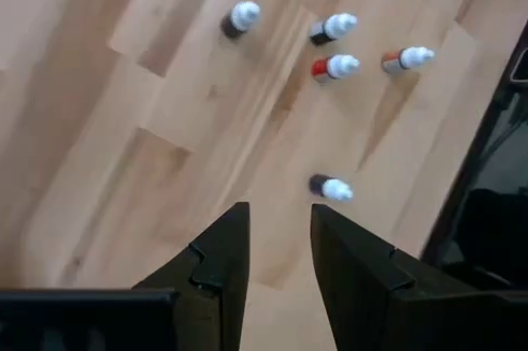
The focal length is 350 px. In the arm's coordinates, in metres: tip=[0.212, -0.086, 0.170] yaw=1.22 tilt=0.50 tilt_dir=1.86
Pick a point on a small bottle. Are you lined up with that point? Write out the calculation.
Small bottle: at (327, 30)
Where the gripper would land: (177, 173)
Error right in the picture ≈ 0.112 m
Error up in the picture ≈ 0.112 m
Picture right, in the arm's axes = (cos(yaw), sin(yaw)) = (cos(1.22), sin(1.22)) = (0.344, 0.939)
Picture up, in the arm's axes = (-sin(yaw), cos(yaw)) = (-0.939, 0.344)
Move = error right × picture right + error up × picture up = 0.112 × (0.344, 0.939) + 0.112 × (-0.939, 0.344) = (-0.067, 0.144) m
Goal = tip + move = (0.212, -0.086) + (-0.067, 0.144) = (0.145, 0.058) m
Length of the move = √((-0.067)² + 0.144²) = 0.159 m
Lined up (within 0.02 m)? 0.159 ≥ 0.02, so no
